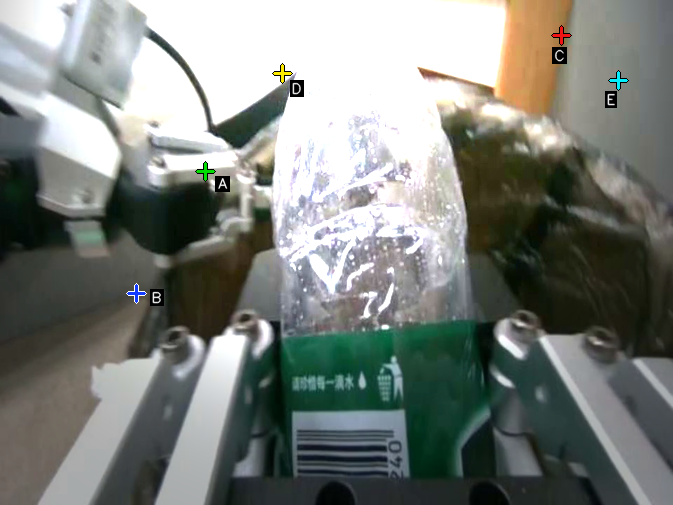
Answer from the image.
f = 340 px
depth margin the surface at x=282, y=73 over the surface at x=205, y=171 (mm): 625
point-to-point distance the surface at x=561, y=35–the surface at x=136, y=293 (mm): 1223
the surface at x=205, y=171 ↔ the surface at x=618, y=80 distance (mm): 1091
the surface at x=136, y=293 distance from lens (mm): 846
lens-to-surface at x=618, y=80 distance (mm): 871
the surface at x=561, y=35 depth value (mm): 916
